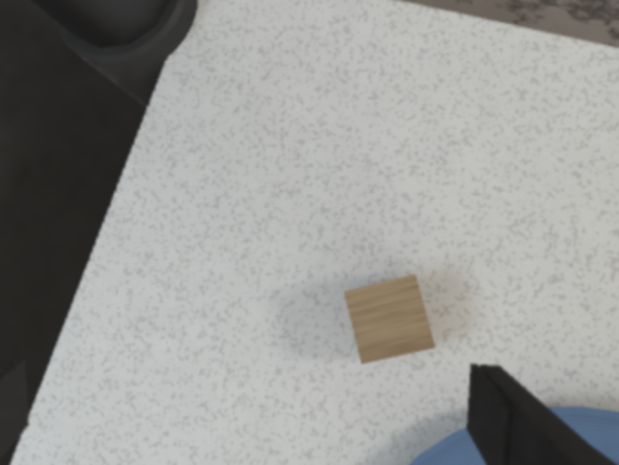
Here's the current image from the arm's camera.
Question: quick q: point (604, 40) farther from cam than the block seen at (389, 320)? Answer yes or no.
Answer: Yes

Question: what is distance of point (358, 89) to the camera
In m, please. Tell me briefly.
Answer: In camera coordinates, point (358, 89) has a depth of 0.343 m.

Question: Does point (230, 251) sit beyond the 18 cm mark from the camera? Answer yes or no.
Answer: Yes

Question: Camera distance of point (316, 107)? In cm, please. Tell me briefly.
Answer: The distance from the camera to point (316, 107) is 34.6 cm.

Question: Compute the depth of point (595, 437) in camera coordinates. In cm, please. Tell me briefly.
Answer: From where the picture was taken, point (595, 437) is about 28.4 cm away.

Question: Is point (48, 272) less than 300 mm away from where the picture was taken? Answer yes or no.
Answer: No

